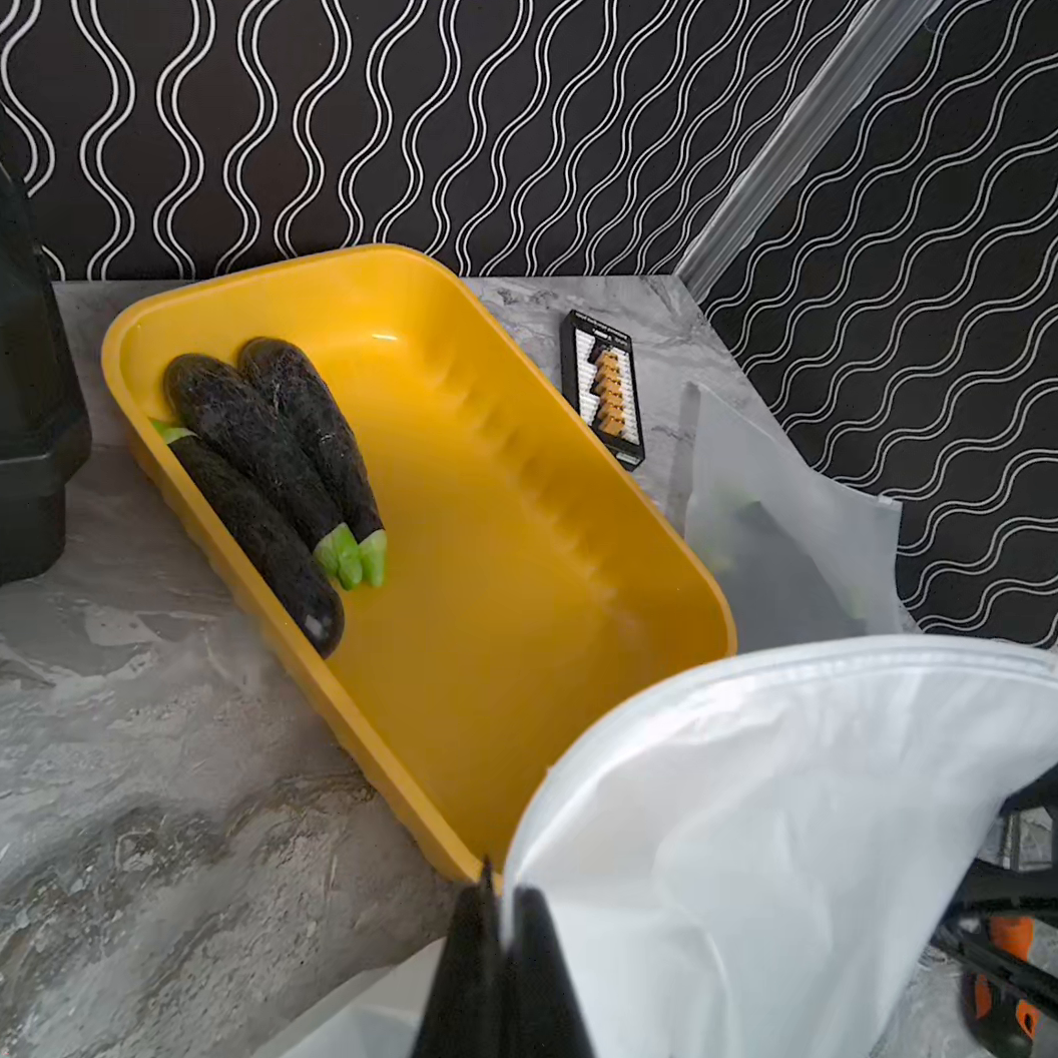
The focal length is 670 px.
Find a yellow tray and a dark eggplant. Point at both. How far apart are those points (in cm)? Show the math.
Yellow tray: at (545, 602), depth ≈ 46.0 cm
Dark eggplant: at (265, 536), depth ≈ 34.9 cm
Difference in the image plane ≈ 15.7 cm
Depth difference = 46.0 - 34.9 = 11.1 cm
Straight-line distance = √(difference in the image plane² + depth difference²) = √(15.7² + 11.1²) = 19.2 cm
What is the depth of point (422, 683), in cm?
39.2
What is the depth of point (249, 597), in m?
0.31
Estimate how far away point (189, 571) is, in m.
0.36
